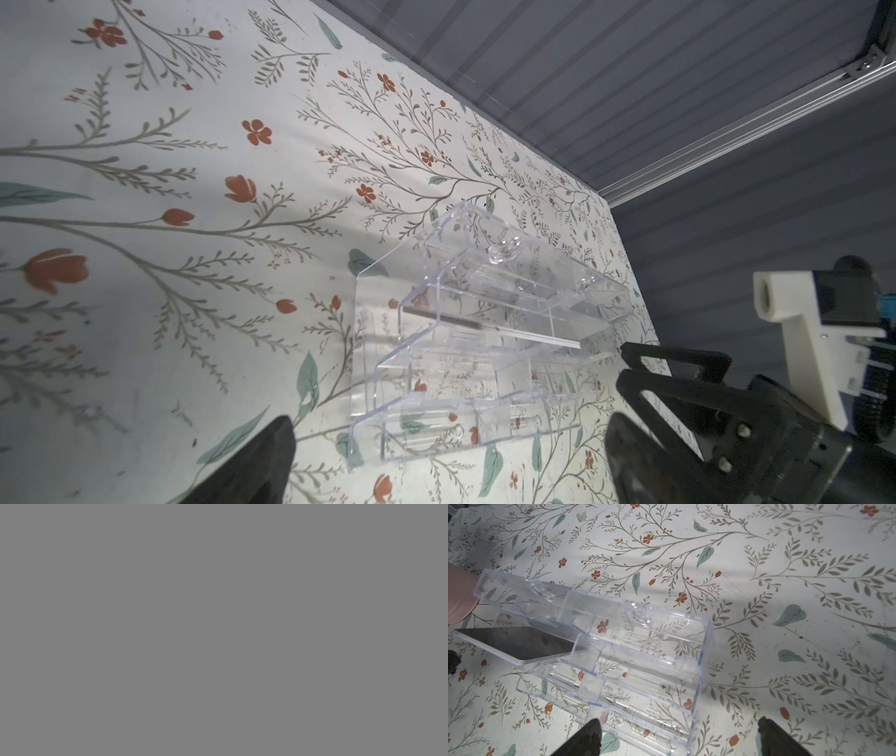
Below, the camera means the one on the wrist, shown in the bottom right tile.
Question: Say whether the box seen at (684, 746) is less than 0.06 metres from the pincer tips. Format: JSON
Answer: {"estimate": false}

